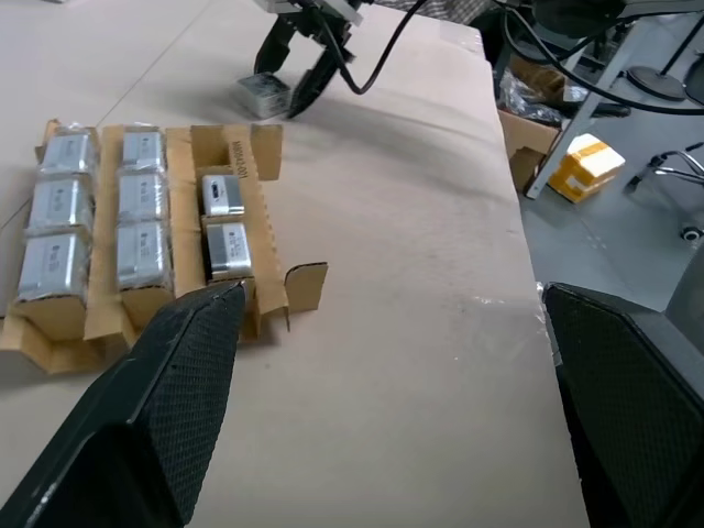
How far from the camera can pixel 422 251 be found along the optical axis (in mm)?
352

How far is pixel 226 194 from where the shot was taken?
0.27m

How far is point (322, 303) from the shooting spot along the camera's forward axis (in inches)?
12.01

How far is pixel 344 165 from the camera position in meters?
0.41

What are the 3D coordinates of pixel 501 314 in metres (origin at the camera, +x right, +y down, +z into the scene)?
(0.111, 0.036, 0.324)

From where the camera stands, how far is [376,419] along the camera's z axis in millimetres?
258

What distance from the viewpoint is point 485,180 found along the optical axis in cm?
42.3

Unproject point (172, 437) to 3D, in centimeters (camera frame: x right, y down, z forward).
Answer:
(-2.7, 2.5, 6.4)

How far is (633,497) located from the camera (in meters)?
0.07

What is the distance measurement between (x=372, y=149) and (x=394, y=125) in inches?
2.06

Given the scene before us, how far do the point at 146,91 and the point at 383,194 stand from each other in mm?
265

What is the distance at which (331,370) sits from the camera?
27.4 centimetres

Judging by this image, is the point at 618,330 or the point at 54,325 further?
the point at 54,325

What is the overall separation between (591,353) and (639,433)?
18 mm

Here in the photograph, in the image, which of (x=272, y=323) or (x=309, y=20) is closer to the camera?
(x=272, y=323)

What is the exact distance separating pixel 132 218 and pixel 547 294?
0.725 feet

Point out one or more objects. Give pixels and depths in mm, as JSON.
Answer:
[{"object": "cardboard divider tray", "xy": [306, 288], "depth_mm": 267}, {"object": "cameras", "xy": [144, 202], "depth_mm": 248}]

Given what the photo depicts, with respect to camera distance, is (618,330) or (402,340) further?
(402,340)
